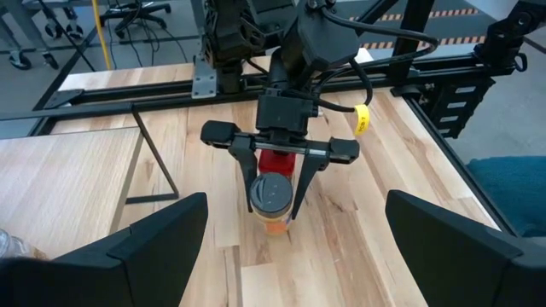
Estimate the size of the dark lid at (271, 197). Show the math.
Physical span ≈ 4.7 cm
Opposite edges: (271, 172), (271, 217)
Span in pixels = 217 − 172 = 45 px
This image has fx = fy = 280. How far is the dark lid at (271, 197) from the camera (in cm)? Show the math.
Distance = focal length × physical span / span in pixels = 280 × 4.7 / 45 = 29.2 cm
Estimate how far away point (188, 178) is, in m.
0.455
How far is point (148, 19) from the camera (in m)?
2.506
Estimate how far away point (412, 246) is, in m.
0.090
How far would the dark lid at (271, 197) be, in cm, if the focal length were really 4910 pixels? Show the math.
Distance = focal length × physical span / span in pixels = 4910 × 4.7 / 45 = 512.8 cm
